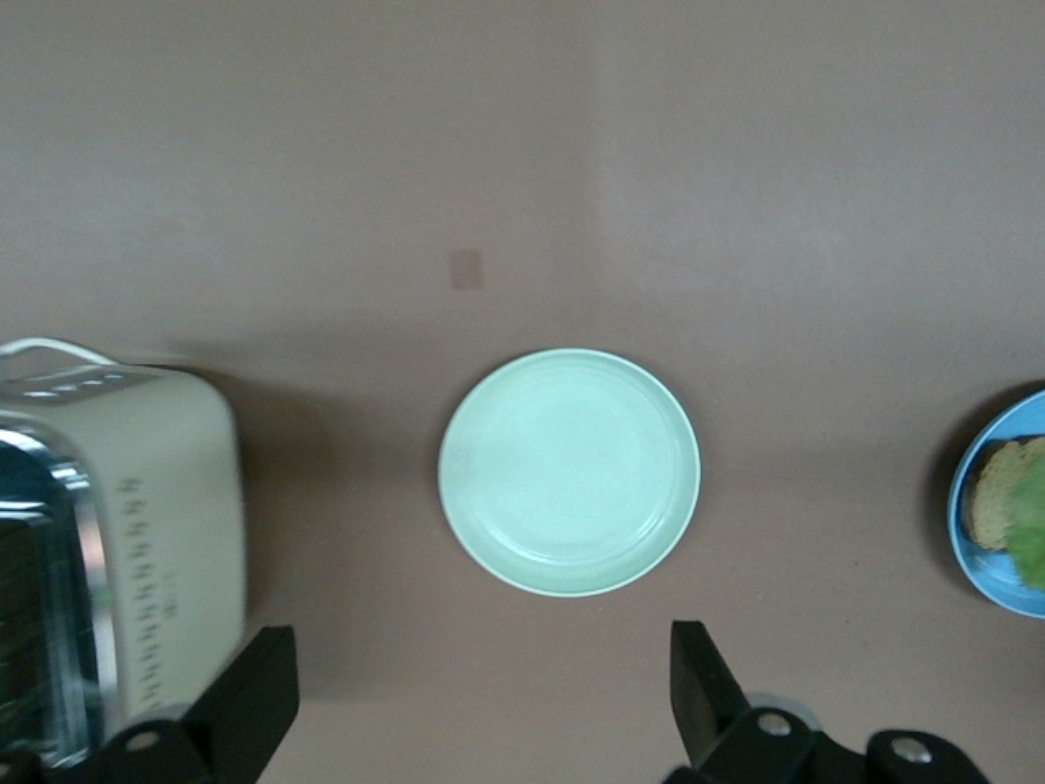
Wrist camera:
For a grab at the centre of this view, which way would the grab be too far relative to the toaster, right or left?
Right.

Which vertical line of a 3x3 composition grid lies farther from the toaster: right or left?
Right.

